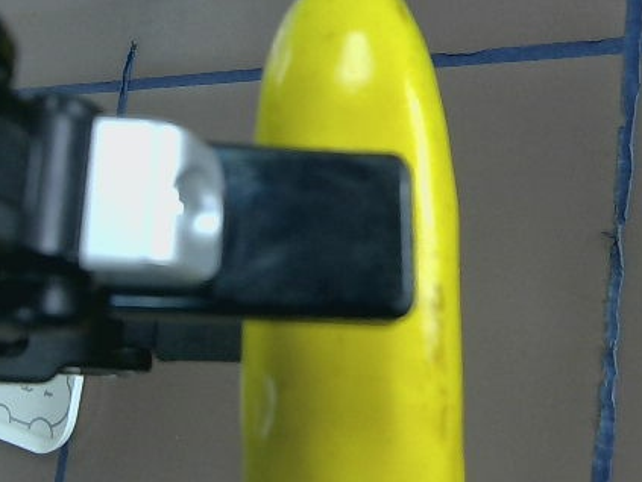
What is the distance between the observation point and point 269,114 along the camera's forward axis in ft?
0.419

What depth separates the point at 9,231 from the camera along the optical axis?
0.068 metres

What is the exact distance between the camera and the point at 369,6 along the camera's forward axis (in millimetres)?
127

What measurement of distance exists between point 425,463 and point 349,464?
0.49 inches

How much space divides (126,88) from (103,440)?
29.3 cm

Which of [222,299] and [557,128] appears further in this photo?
[557,128]

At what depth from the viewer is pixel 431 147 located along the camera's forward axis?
0.392 ft

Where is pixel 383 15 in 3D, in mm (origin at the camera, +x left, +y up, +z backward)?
(-11, 41, -126)

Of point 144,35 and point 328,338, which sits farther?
point 144,35

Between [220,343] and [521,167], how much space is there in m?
0.316

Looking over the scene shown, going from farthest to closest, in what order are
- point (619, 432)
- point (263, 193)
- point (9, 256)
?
1. point (619, 432)
2. point (263, 193)
3. point (9, 256)

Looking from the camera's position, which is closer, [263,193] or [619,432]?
[263,193]

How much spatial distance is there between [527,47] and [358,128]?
0.352 metres

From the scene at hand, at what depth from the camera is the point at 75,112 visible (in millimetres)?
77

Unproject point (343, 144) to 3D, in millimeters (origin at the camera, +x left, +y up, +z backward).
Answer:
(-4, 16, -119)

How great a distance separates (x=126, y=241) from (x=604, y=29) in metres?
0.404

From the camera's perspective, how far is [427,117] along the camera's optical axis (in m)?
0.121

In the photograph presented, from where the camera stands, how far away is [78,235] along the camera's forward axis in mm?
75

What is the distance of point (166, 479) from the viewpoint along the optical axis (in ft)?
1.702

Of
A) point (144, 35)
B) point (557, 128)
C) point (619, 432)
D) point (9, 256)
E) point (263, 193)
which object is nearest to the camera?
point (9, 256)

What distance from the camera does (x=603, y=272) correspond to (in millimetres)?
396

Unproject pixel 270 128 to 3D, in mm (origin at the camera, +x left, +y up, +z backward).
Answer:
(9, 21, -127)

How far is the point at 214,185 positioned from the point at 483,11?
40.9cm
